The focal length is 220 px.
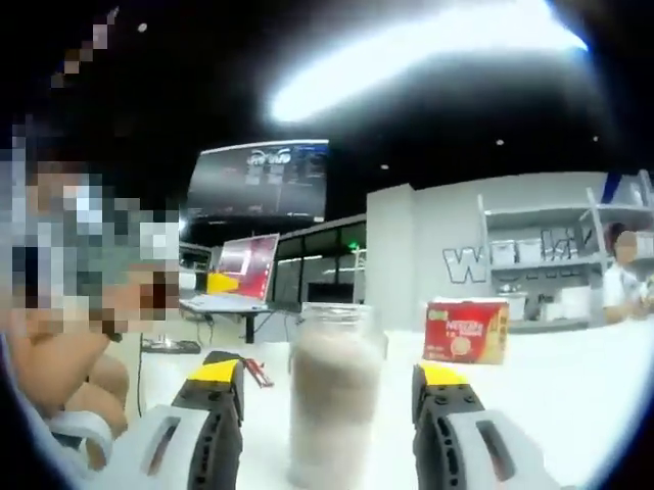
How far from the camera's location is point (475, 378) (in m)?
0.247

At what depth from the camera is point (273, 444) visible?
129 millimetres

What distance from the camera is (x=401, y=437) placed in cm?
14.4

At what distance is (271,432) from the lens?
146 mm

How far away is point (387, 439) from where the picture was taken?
0.144 metres

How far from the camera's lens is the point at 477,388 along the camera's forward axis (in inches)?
8.40

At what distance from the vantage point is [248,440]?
0.128m

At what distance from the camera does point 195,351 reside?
11.48 inches
